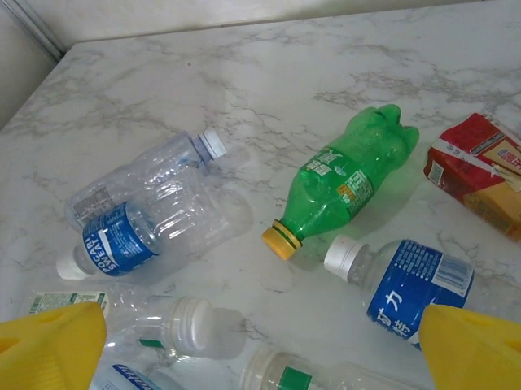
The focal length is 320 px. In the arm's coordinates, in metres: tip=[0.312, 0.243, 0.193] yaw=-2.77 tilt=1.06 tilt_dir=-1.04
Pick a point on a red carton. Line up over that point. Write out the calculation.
Red carton: pixel (480, 175)
Going straight down, the gripper lands at: (324, 374)
Error right in the picture ≈ 0.128 m
Error up in the picture ≈ 0.122 m
Picture right, in the arm's axes = (cos(yaw), sin(yaw)) = (cos(-2.77), sin(-2.77)) = (-0.932, -0.363)
Picture up, in the arm's axes = (-sin(yaw), cos(yaw)) = (0.363, -0.932)
Move = error right × picture right + error up × picture up = 0.128 × (-0.932, -0.363) + 0.122 × (0.363, -0.932) = (-0.075, -0.160) m
Target = tip + move = (0.312, 0.243) + (-0.075, -0.160) = (0.237, 0.083) m
Length of the move = √((-0.075)² + (-0.160)²) = 0.177 m
Lined up already (within 0.02 m)? 0.177 ≥ 0.02, so no
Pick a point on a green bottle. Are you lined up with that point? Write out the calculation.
Green bottle: pixel (350, 183)
Going straight down, the gripper lands at: (324, 374)
Error right in the picture ≈ 0.037 m
Error up in the picture ≈ 0.131 m
Picture right, in the arm's axes = (cos(yaw), sin(yaw)) = (cos(-2.77), sin(-2.77)) = (-0.932, -0.363)
Picture up, in the arm's axes = (-sin(yaw), cos(yaw)) = (0.363, -0.932)
Move = error right × picture right + error up × picture up = 0.037 × (-0.932, -0.363) + 0.131 × (0.363, -0.932) = (0.013, -0.136) m
Target = tip + move = (0.312, 0.243) + (0.013, -0.136) = (0.325, 0.107) m
Length of the move = √(0.013² + (-0.136)²) = 0.137 m
Lined up (within 0.02 m)? 0.137 ≥ 0.02, so no
